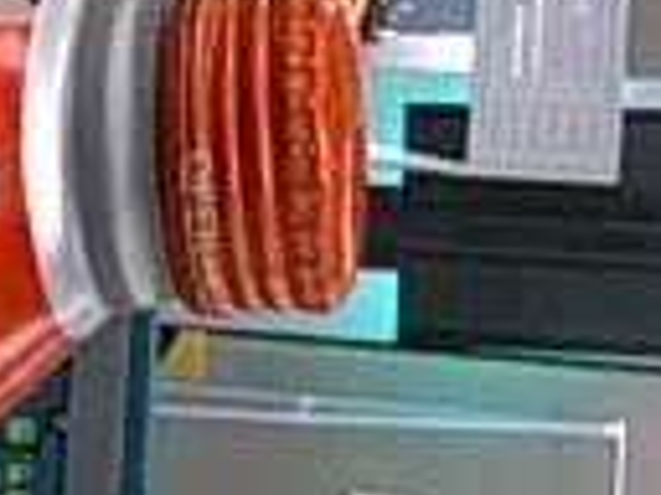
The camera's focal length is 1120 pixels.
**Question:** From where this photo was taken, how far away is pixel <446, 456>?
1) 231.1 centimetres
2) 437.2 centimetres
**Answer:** 1

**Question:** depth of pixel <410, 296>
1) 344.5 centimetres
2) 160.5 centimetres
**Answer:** 2

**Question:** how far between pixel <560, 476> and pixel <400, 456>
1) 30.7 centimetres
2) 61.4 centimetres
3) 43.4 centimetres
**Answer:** 1

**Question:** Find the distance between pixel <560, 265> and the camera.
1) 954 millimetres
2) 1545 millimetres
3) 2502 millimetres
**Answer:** 2

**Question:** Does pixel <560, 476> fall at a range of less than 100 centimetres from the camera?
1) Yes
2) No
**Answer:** 2

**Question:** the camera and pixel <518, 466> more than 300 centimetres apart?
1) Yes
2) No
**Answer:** 2

